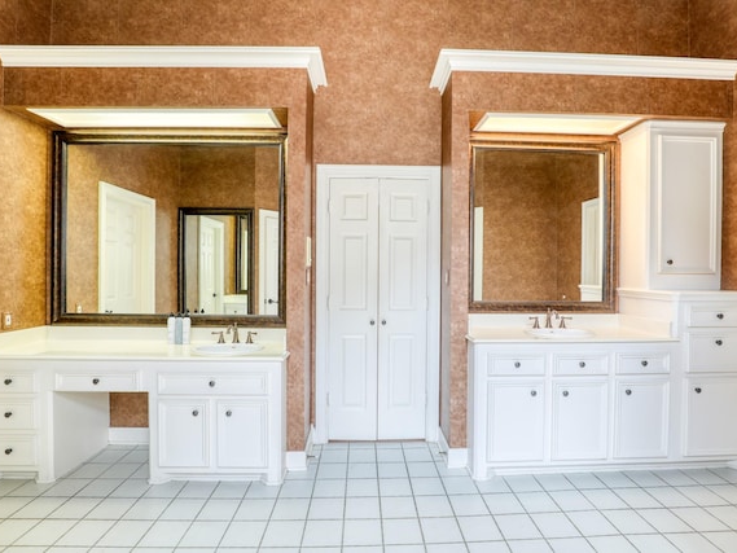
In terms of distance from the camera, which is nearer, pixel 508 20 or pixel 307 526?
pixel 307 526

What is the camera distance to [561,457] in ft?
10.1

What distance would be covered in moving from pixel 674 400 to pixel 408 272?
78.6 inches

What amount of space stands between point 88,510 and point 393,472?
179cm

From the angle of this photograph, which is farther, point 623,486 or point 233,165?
point 233,165

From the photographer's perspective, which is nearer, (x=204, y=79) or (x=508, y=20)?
(x=204, y=79)

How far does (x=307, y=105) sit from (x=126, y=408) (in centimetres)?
263

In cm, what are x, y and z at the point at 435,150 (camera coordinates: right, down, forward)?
(53, -98, 377)

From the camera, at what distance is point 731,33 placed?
340 centimetres

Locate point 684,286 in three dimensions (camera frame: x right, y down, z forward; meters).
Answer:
(2.25, 0.07, 3.40)

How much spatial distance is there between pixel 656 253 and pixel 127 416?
407 cm

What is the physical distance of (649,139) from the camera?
3369 millimetres

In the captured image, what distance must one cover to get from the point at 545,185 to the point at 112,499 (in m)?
3.58

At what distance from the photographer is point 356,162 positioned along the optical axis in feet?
12.3

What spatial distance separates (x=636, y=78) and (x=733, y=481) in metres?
2.71

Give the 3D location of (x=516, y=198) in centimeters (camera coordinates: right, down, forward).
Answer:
(113, -59, 366)

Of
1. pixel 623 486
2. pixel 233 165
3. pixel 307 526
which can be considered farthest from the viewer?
pixel 233 165

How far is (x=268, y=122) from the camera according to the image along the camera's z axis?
11.5 feet

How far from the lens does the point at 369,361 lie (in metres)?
3.80

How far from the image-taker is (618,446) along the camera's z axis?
3091mm

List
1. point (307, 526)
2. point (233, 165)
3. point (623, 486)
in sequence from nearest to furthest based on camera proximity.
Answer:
point (307, 526)
point (623, 486)
point (233, 165)

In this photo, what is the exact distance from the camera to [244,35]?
3748mm

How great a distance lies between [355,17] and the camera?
12.3 ft
